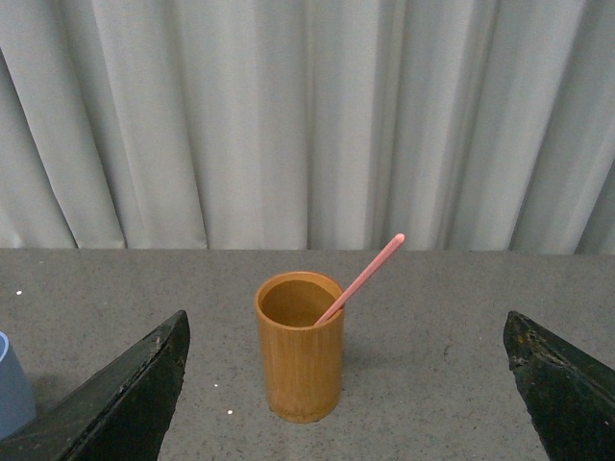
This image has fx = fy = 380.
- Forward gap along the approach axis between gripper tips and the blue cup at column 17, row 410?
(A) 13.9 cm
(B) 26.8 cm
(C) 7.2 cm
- A
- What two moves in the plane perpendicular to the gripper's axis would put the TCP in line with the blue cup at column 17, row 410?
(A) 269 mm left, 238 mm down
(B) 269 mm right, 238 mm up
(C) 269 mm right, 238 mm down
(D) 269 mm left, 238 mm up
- A
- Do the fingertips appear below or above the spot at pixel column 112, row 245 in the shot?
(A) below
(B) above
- A
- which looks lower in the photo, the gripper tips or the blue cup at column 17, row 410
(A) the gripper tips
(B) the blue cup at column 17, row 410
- B
